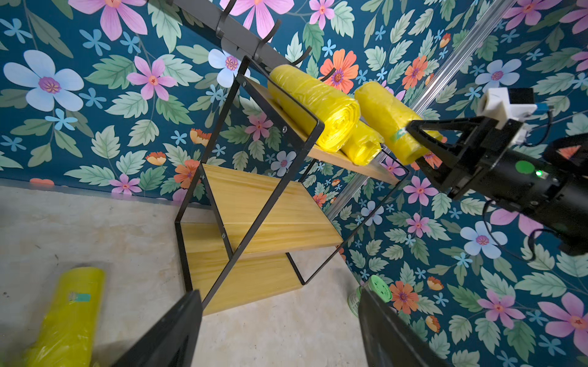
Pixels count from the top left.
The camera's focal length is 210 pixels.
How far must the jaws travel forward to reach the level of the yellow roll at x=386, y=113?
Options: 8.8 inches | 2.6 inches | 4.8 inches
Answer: 8.8 inches
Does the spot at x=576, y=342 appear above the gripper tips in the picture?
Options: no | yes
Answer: no
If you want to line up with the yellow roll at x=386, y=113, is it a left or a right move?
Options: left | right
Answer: right
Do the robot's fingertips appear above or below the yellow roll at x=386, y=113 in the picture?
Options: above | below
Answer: below
